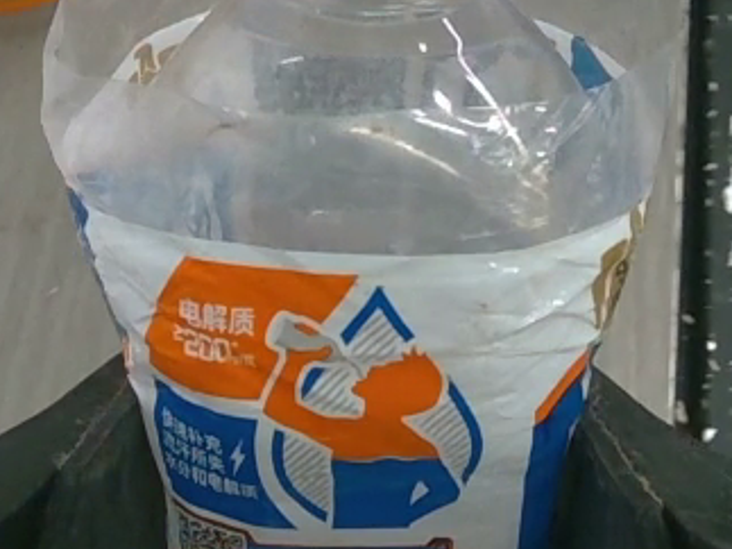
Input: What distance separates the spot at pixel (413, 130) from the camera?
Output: Somewhere near 91 millimetres.
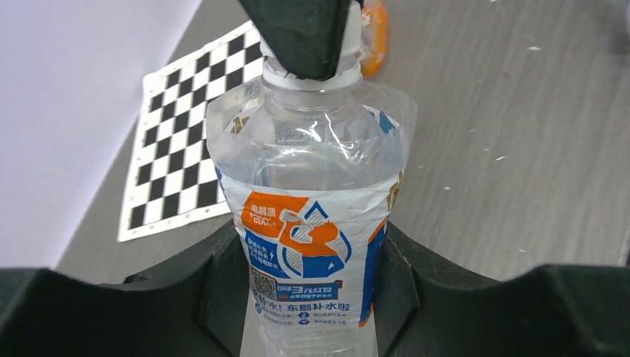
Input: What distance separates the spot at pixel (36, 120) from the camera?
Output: Somewhere near 516 millimetres.
